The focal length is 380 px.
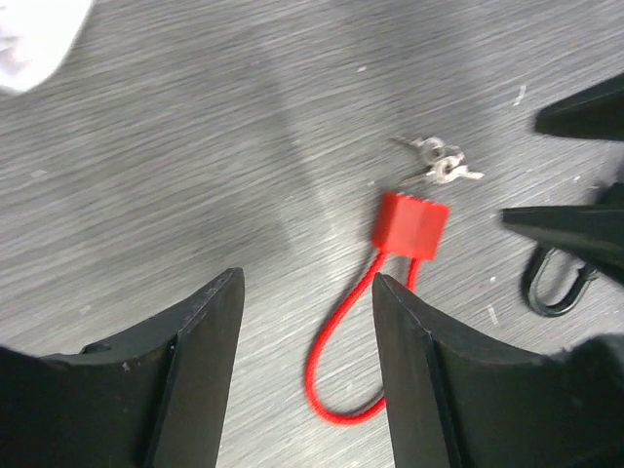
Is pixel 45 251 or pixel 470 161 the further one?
pixel 470 161

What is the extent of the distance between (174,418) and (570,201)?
0.868 feet

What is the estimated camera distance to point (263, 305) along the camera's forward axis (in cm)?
19.7

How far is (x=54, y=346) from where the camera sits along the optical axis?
0.172 meters

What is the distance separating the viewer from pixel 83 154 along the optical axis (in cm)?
16.0

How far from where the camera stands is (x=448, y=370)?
0.221ft

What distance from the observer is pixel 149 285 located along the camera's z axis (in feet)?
0.586

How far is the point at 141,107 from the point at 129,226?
0.052 meters

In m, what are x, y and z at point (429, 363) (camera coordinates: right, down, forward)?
(0.024, 0.026, 0.077)

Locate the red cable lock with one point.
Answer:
(411, 224)

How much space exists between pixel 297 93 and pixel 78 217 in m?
0.113

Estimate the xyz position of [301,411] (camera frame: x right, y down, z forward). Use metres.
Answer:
(-0.006, 0.100, 0.217)

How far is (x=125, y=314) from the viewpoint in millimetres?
178

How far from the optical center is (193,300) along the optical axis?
0.354 feet

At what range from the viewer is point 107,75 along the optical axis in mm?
157

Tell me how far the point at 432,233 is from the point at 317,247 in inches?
2.34

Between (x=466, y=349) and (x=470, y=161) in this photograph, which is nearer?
(x=466, y=349)

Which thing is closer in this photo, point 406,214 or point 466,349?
point 466,349
